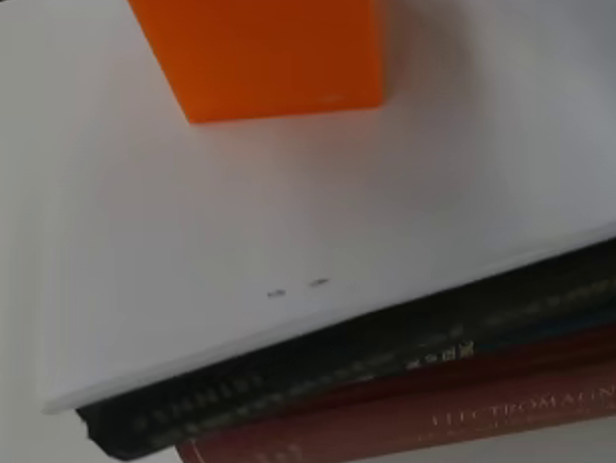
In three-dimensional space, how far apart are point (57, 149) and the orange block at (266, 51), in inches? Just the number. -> 10.1
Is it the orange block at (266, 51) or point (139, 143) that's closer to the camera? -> orange block at (266, 51)
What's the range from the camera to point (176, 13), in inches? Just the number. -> 5.2
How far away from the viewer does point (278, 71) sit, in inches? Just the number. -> 5.7
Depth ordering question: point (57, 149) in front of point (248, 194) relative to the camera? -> No.
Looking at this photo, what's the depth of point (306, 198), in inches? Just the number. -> 5.6
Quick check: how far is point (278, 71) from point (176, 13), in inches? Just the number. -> 1.0
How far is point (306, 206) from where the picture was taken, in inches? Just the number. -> 5.5
